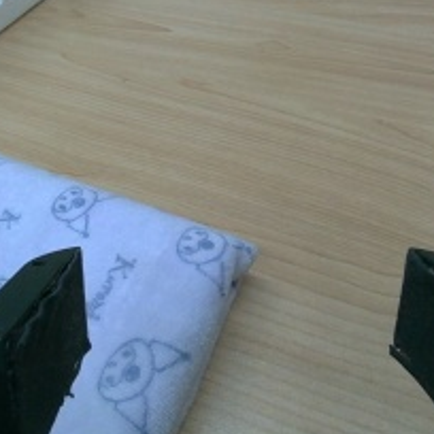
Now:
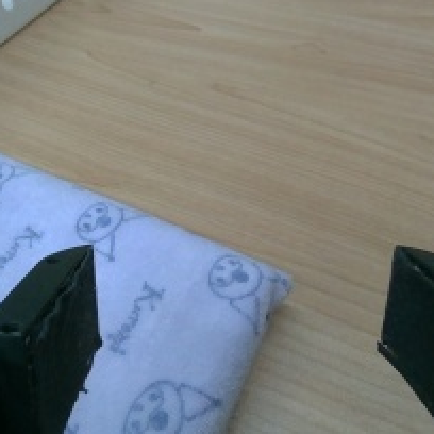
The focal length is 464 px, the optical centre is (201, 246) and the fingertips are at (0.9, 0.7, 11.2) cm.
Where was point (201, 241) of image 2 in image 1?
[169, 216]
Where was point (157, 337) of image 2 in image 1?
[130, 302]
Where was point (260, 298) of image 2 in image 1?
[225, 263]
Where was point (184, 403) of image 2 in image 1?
[154, 356]
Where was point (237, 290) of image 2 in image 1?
[203, 256]
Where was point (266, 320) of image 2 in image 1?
[233, 286]
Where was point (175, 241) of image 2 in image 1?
[145, 217]
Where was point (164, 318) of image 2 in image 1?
[136, 284]
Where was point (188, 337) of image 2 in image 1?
[157, 299]
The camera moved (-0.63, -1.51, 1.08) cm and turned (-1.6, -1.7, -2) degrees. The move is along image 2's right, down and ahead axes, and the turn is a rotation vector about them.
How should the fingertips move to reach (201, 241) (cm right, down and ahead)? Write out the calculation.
Match in image 1: (169, 216)
Lens distortion: small
With the camera's turn undone = (169, 216) rotated by (1.6, 1.7, 2) degrees = (184, 202)
Parallax in y = 202 - 241 = -39 px
Pixels from centre = 202 - 246 = -44 px
Depth = (focal length * move down - pixels from centre * move ahead) / parallax = (464 * (-1.51) - (-44) * 1.08) / (-39) = (-700.64 - (-47.52)) / (-39) = -653.12 / (-39) = 16.7 cm
Right of the camera = (x - centre x) * depth / focal length = (201 - 201) * 16.7 / 464 = 0.0 cm
Down from the camera = (y - centre y) * depth / focal length = (241 - 246) * 16.7 / 464 = -0.2 cm
From the fingertips = (right, down, depth) - fingertips = (0.0, -0.2, 16.7) - (0.9, 0.7, 11.2) = (-0.9, -0.9, 5.5) cm
If I closed now, would that point be between the fingertips? no
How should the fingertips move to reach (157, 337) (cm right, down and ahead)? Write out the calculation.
Match in image 1: (130, 302)
Lens distortion: small
With the camera's turn undone = (130, 302) rotated by (1.6, 1.7, 2) degrees = (143, 286)
Parallax in y = 286 - 337 = -51 px
Pixels from centre = 286 - 246 = 40 px
Depth = (focal length * move down - pixels from centre * move ahead) / parallax = (464 * (-1.51) - 40 * 1.08) / (-51) = (-700.64 - 43.2) / (-51) = -743.84 / (-51) = 14.6 cm
Right of the camera = (x - centre x) * depth / focal length = (157 - 201) * 14.6 / 464 = -1.4 cm
Down from the camera = (y - centre y) * depth / focal length = (337 - 246) * 14.6 / 464 = 2.9 cm
From the fingertips = (right, down, depth) - fingertips = (-1.4, 2.9, 14.6) - (0.9, 0.7, 11.2) = (-2.3, 2.2, 3.4) cm
If I closed now, would that point be between the fingertips? no
